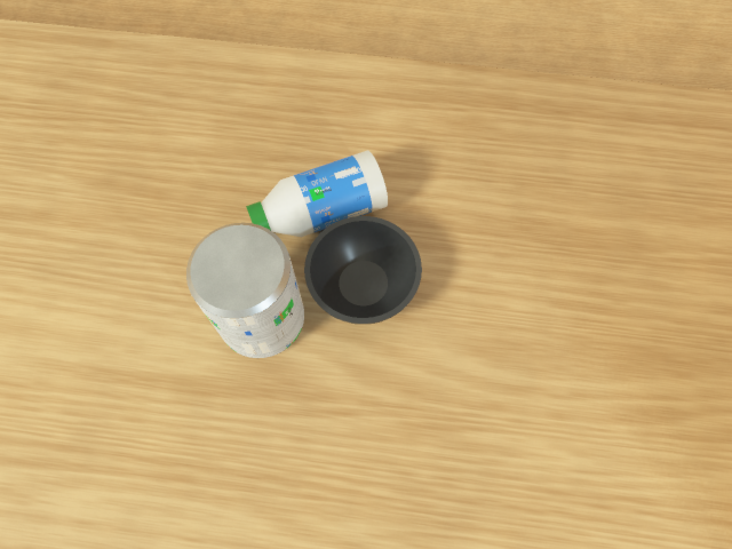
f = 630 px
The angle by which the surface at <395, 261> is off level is 49 deg.
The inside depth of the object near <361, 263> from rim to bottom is 33mm.
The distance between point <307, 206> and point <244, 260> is 105mm.
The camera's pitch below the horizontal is 67 deg.
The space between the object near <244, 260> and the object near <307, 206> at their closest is 28mm.
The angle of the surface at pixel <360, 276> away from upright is 90 deg.
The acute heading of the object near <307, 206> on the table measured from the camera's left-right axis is 22 deg.
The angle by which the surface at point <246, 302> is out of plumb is 89 deg.
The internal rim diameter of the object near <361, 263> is 88mm.
